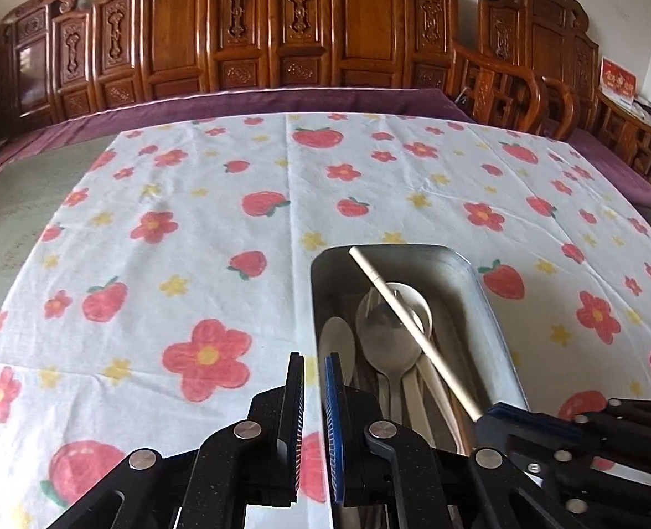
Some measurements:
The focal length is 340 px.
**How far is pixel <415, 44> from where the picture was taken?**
approx. 104.3 centimetres

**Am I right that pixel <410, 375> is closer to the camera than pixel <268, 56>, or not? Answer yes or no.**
yes

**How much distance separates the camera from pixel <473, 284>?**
approx. 23.6 centimetres

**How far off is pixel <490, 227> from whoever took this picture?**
approx. 36.8 centimetres

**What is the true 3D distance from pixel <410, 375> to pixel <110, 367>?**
approx. 22.8 centimetres

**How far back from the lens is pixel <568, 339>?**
approx. 25.8 centimetres

